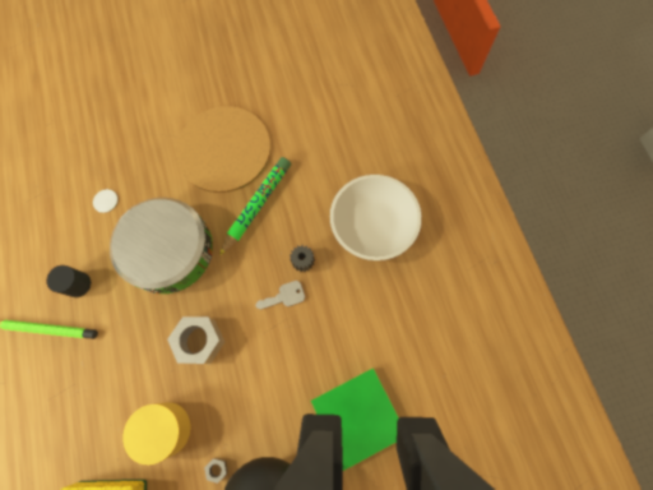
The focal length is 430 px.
[request] Would the key at (285,296) be more than 20 inches from the camera in this shot? Format: JSON
[reply] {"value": false}
[request] Given the cap at (156,433) and the bowl at (375,217), return the one closer to the camera. Format: JSON
[reply] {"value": "cap"}
[request] Not the pixel distance, the real one: how far is the gear at (302,254) from the cap at (156,433)? Report lengths in inches. Format: JSON
[reply] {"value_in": 7.4}
[request] Let me check the distance from the nut at (212,475) to the marker at (256,203). Report lengths in inches. Format: JSON
[reply] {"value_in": 9.3}
